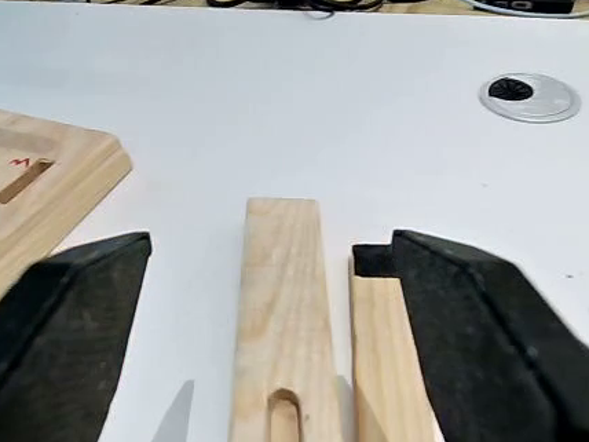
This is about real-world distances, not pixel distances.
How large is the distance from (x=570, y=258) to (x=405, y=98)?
0.15 m

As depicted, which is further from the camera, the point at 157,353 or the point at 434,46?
the point at 434,46

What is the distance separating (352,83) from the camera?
0.31 m

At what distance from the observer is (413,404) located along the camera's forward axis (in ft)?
0.48

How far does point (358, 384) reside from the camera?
0.15 m

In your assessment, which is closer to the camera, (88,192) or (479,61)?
(88,192)

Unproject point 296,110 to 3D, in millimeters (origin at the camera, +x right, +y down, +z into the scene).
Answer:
(1, -77, 290)

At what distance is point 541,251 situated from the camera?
19.7 cm

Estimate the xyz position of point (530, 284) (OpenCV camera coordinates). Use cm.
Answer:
(3.7, 1.0, 6.8)

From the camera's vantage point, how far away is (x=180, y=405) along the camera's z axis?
158 millimetres

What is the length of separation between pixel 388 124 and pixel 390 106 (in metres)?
0.02

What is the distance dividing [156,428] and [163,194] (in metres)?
0.13

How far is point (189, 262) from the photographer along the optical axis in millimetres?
206

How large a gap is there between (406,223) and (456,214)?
0.03 meters

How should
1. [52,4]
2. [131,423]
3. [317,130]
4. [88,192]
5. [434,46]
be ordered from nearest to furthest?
1. [131,423]
2. [88,192]
3. [317,130]
4. [434,46]
5. [52,4]

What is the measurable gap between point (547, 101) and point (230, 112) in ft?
0.68

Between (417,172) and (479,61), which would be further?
(479,61)

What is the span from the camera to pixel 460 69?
30.9 centimetres

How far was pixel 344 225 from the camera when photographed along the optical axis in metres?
0.21

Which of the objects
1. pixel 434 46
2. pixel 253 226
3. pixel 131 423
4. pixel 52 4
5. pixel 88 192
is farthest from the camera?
pixel 52 4

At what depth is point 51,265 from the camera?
7.1 centimetres

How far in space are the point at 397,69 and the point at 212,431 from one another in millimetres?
273

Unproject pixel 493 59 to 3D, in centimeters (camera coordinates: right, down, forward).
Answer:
(14.5, -11.8, 31.4)
